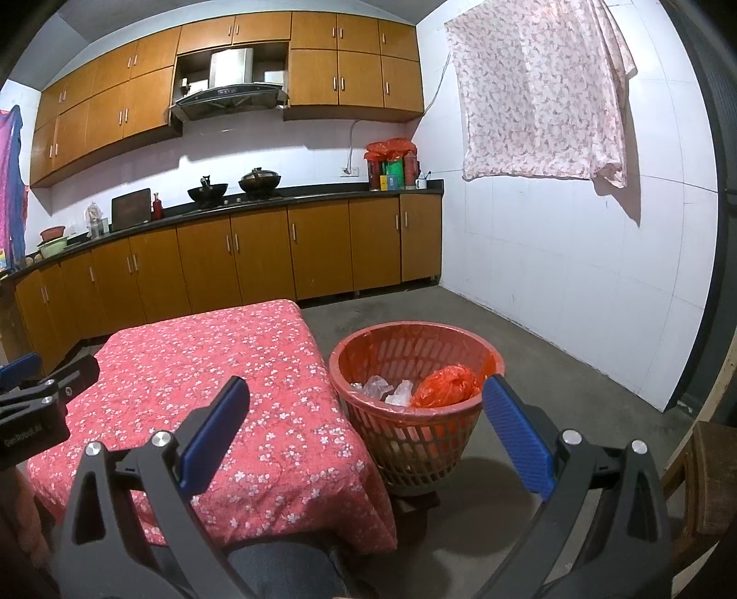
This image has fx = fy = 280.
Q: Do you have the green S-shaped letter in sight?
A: No
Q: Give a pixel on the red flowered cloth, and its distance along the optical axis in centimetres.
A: (194, 365), 43 centimeters
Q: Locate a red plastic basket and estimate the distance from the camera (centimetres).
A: (417, 343), 56 centimeters
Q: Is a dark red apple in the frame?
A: No
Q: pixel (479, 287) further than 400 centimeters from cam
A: No
